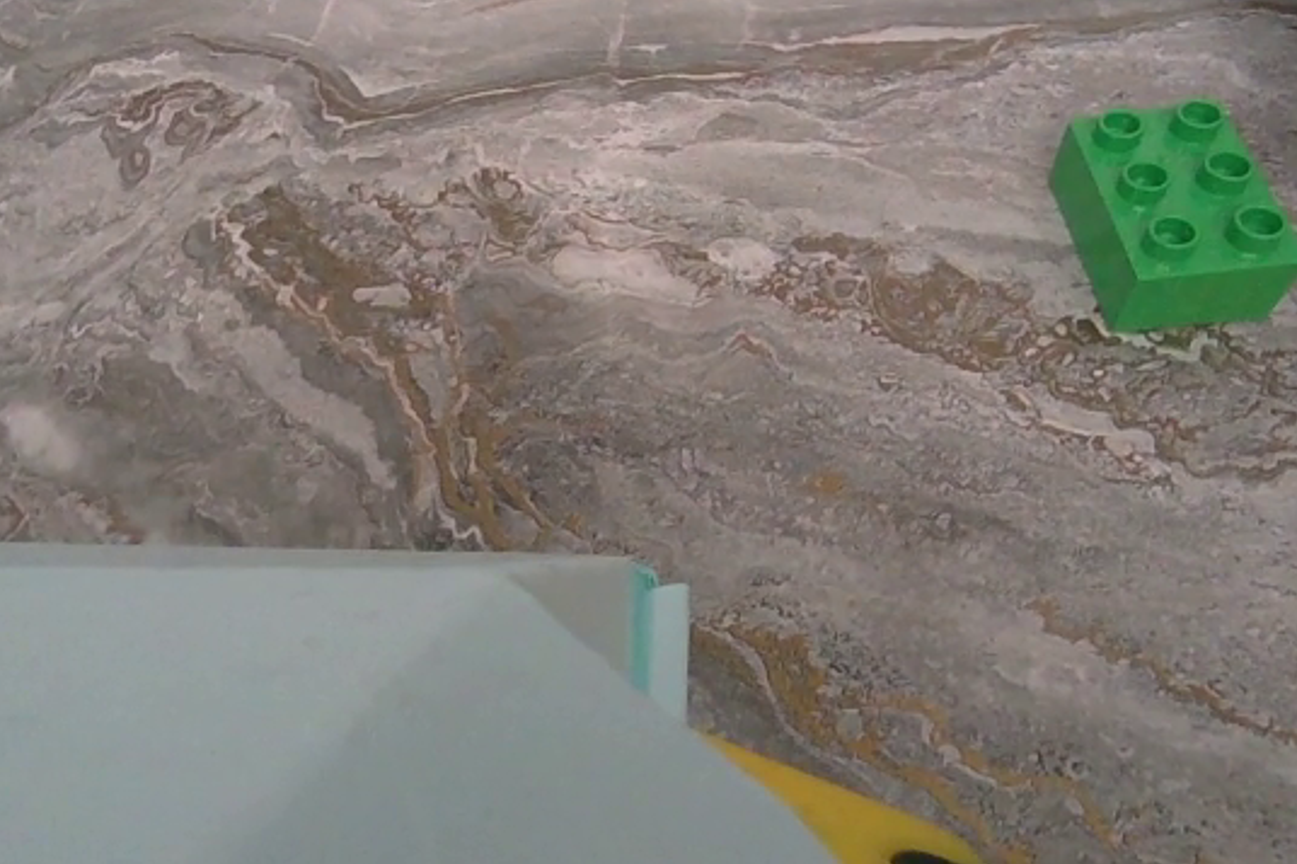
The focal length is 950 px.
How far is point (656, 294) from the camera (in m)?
0.235
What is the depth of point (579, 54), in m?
0.290
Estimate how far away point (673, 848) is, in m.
0.069
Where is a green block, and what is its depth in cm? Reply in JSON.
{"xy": [1186, 240], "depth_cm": 19.2}
